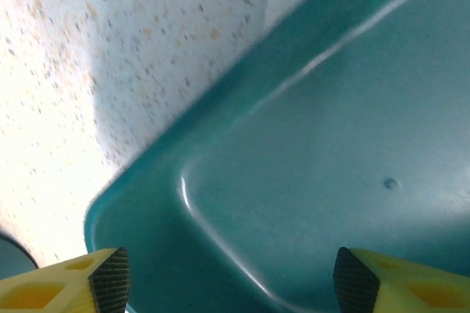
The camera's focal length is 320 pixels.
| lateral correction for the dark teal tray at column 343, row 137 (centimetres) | right 5.1 |
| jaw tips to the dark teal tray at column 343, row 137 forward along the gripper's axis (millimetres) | 64 |
